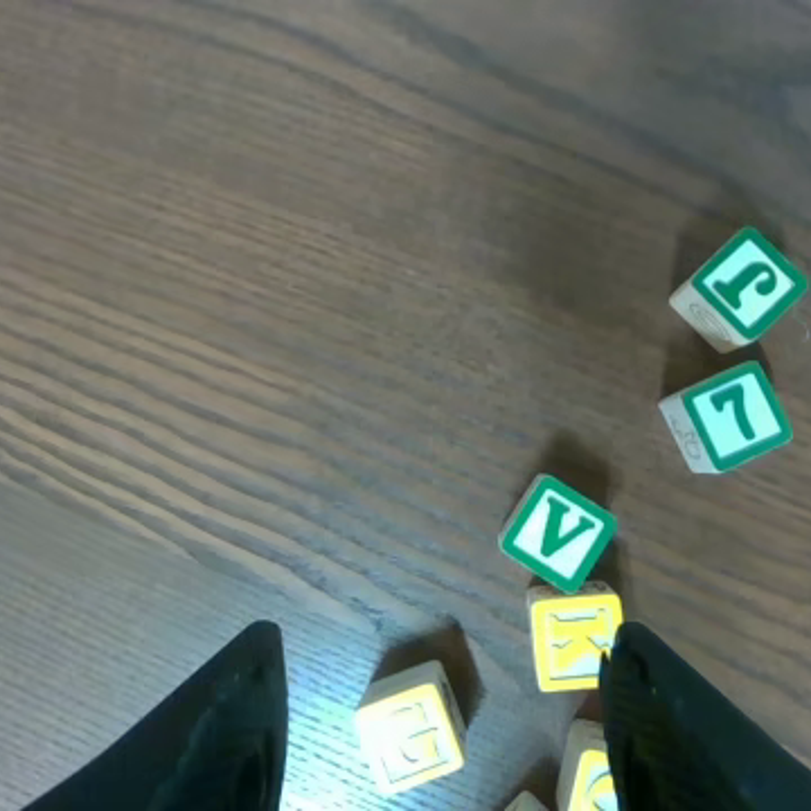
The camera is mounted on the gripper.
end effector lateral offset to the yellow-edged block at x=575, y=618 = Right: 1.8 inches
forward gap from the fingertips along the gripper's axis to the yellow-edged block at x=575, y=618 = 4.6 inches
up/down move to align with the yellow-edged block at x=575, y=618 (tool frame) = Down: 3.9 inches
